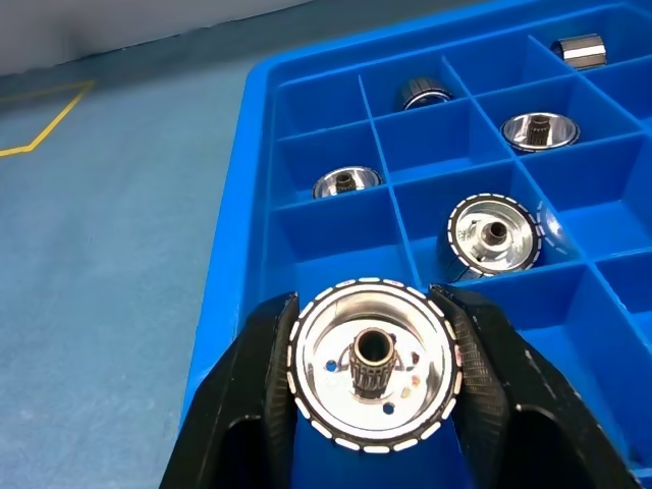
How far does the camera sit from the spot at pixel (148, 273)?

roughly 8.5 in

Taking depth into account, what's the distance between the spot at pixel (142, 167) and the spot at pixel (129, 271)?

roughly 4.2 in

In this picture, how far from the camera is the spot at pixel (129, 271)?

roughly 8.7 in

